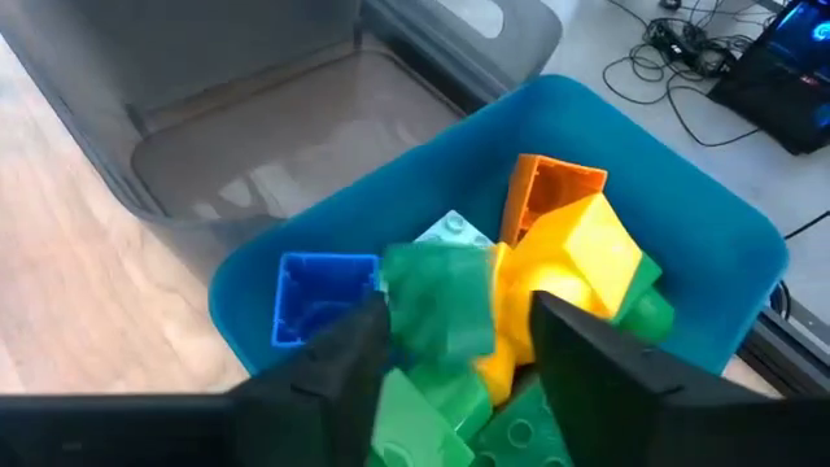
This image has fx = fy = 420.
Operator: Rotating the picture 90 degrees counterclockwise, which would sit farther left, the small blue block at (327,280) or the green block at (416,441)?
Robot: The small blue block
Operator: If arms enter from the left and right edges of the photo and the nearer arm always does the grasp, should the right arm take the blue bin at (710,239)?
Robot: Yes
